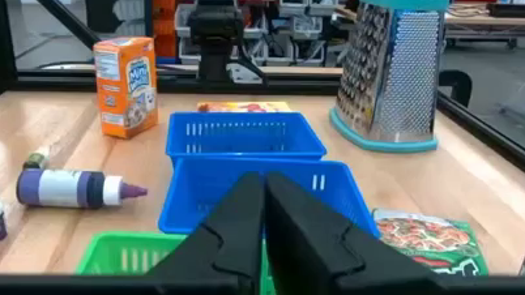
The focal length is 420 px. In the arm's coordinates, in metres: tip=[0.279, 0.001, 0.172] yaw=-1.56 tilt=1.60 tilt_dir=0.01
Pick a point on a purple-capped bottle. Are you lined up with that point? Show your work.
Purple-capped bottle: at (76, 189)
Going straight down, the gripper lands: below the image
Offset right in the image: about -0.140 m
Offset up in the image: about 0.249 m
Image right, in the arm's axes = (cos(yaw), sin(yaw)) = (cos(-1.56), sin(-1.56)) = (0.011, -1.000)
Image up, in the arm's axes = (-sin(yaw), cos(yaw)) = (1.000, 0.011)
Move = offset right * image right + offset up * image up = -0.140 * (0.011, -1.000) + 0.249 * (1.000, 0.011) = (0.247, 0.143) m
Target = tip + move = (0.279, 0.001) + (0.247, 0.143) = (0.526, 0.144) m
Length of the move = sqrt(0.247^2 + 0.143^2) = 0.285 m
Lined up (within 0.02 m)? 0.285 >= 0.02, so no
